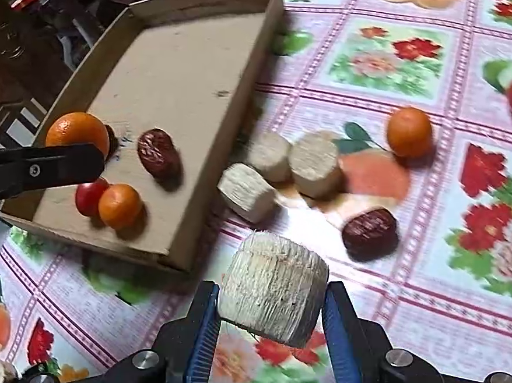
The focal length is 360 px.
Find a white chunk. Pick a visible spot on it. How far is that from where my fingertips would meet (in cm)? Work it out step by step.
Where the fingertips would meet: at (272, 297), depth: about 12.9 cm
White chunk: at (274, 286), depth: about 10.3 cm
Forward = object depth - fingertip depth = 10.3 - 12.9 = -2.6 cm
Right of the fingertips: about 0.0 cm
Down from the fingertips: about -1.1 cm
Total distance = sqrt(forward^2 + right^2 + down^2) = sqrt((-2.6)^2 + 0.0^2 + (-1.1)^2) = 2.8 cm
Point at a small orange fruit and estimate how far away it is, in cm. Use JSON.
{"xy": [410, 125], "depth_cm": 20.3}
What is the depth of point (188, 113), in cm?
29.9
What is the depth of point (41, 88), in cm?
74.0
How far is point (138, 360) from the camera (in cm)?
7.7
